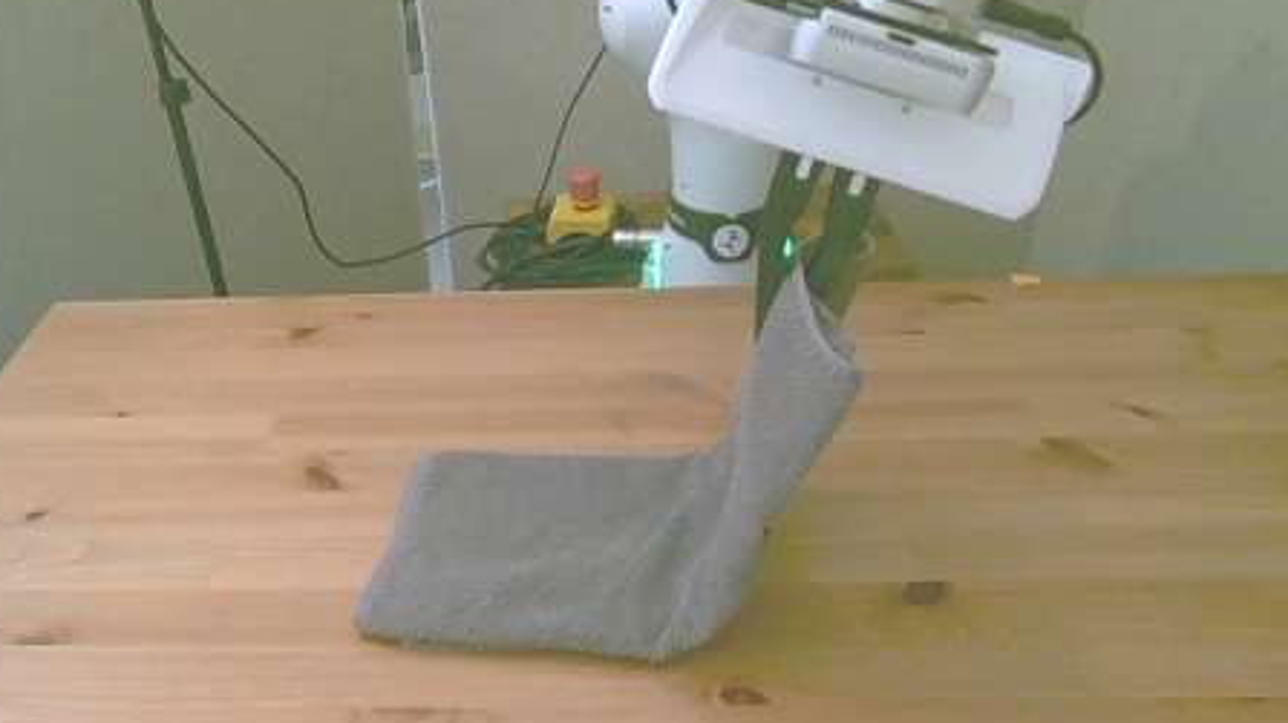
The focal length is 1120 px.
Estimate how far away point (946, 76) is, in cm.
52.9
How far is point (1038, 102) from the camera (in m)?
0.525
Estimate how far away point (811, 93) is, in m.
0.537
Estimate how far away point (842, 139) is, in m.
0.541
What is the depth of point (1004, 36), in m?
0.532
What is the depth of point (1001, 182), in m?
0.538
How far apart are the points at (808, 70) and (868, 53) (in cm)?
2.9
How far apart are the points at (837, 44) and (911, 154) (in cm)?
6.4
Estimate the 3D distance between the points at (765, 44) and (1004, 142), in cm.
12.3
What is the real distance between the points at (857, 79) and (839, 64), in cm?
1.1
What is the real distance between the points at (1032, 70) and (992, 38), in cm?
2.6
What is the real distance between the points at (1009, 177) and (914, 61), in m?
0.073
